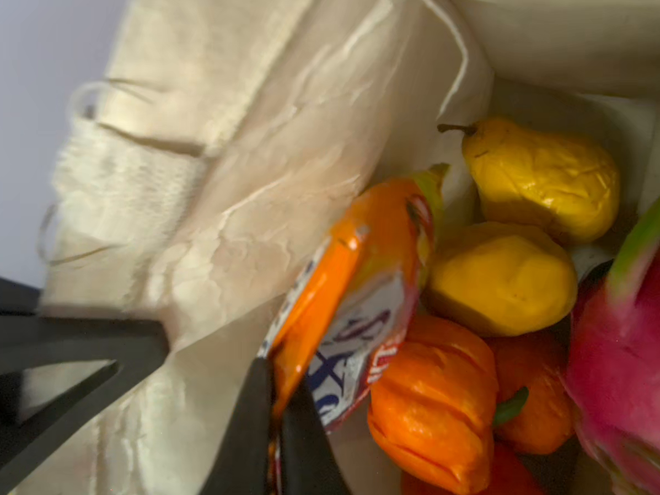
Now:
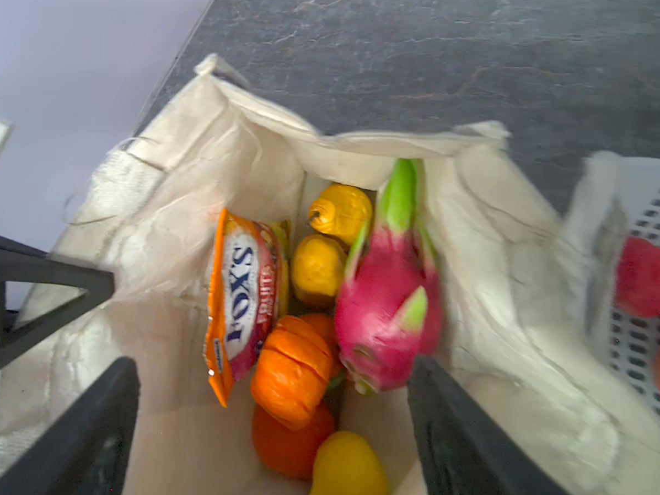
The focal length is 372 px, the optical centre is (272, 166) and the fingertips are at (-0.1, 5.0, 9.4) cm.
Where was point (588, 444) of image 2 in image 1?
out of view
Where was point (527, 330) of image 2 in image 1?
out of view
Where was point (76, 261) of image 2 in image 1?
[92, 312]
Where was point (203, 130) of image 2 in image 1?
[289, 31]
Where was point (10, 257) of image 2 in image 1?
out of view
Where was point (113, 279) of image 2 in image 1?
[163, 330]
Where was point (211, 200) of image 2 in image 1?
[333, 177]
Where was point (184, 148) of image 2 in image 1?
[243, 90]
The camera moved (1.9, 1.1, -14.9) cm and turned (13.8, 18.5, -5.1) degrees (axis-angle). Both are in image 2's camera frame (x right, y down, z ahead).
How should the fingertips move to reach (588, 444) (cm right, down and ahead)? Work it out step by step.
Match in image 1: out of view, so can't triangulate
Estimated depth ≈ 18.5 cm
Right of the camera ≈ 15.7 cm
Down from the camera ≈ 13.0 cm
From the fingertips = (right, down, depth) - fingertips = (15.7, 13.0, 18.5) - (-0.1, 5.0, 9.4) = (15.8, 8.0, 9.1) cm
Is that point where the fingertips would close? no
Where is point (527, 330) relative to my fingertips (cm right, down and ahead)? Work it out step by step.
Match in image 1: out of view, so can't triangulate
Estimated depth ≈ 18.3 cm
Right of the camera ≈ 12.6 cm
Down from the camera ≈ 7.6 cm
From the fingertips = (right, down, depth) - fingertips = (12.6, 7.6, 18.3) - (-0.1, 5.0, 9.4) = (12.7, 2.6, 8.9) cm
Is that point where the fingertips would close? no
